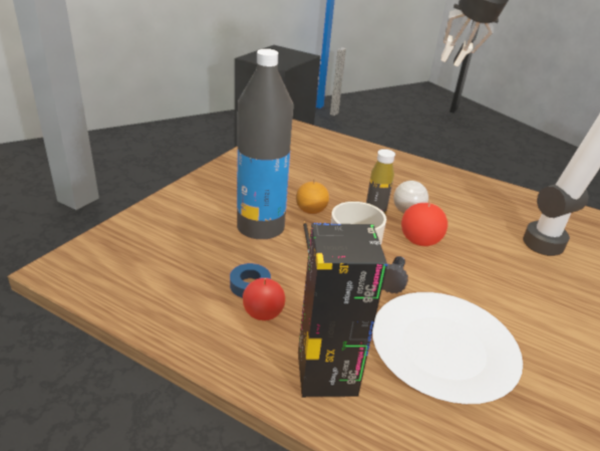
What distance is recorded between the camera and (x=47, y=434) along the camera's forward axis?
4.921 ft

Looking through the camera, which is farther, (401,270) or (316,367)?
(401,270)

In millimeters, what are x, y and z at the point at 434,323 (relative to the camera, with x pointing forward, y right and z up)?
(743, 198, -145)

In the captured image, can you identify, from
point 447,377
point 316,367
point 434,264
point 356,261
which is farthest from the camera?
point 434,264

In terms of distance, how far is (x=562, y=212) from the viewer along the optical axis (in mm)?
862

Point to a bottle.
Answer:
(263,151)

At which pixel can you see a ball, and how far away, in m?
(409,195), 0.958 m

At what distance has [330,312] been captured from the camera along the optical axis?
54.5cm

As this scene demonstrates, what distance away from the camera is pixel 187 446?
1.501m

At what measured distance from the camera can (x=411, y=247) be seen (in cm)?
90.8

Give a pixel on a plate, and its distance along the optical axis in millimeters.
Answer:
[447,348], 705 millimeters

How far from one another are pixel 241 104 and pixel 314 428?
0.474 metres

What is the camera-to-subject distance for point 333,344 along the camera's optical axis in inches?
22.54

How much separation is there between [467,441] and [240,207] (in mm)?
503

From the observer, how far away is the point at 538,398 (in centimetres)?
64.9

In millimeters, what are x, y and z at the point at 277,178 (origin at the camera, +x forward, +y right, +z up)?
(835, -37, 78)

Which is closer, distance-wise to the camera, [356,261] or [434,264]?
[356,261]

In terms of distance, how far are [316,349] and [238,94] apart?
239.7cm

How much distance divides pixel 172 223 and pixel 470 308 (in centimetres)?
52.6

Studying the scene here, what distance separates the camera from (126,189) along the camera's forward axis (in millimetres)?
2694
